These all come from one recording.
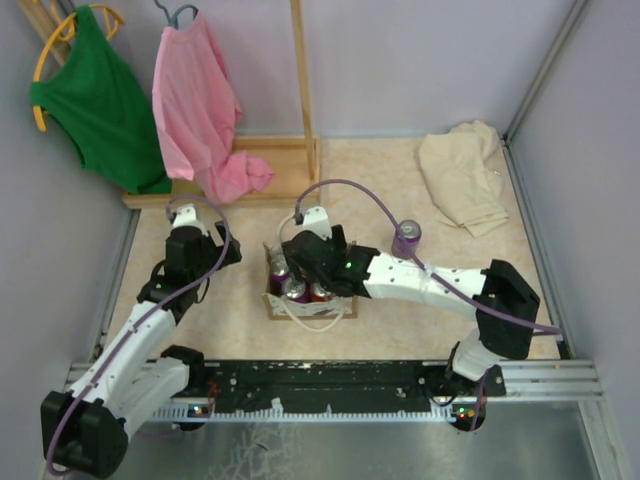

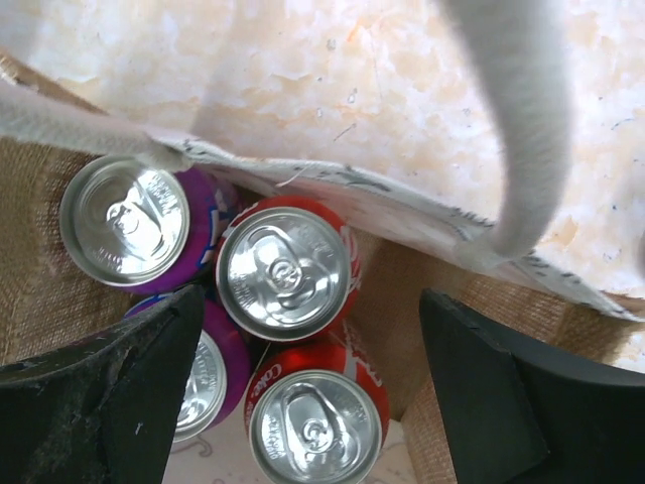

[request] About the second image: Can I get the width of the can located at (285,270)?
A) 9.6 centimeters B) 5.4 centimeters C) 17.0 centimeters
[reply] B
